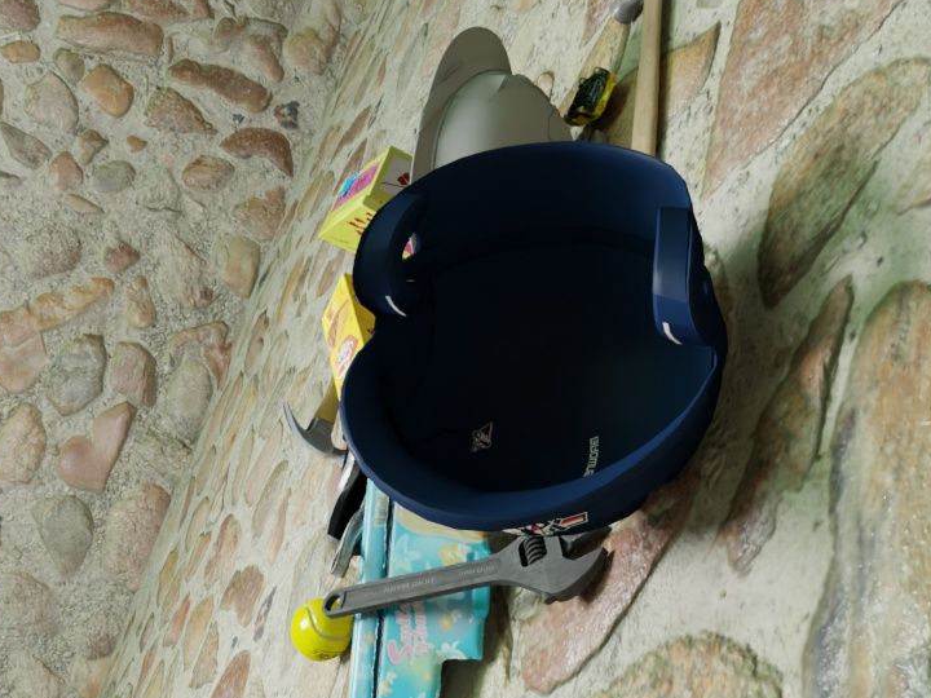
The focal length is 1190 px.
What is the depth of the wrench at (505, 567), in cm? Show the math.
Edge pixels: (332, 590), (602, 572)
Physical span parallel to the image plane ≈ 20.5 cm
Span in the image = √((602 − 332)² + (590 − 572)²) = 271 px
Depth = focal length × physical span ÷ span in the image = 1190 × 20.5 ÷ 271 = 90.0 cm
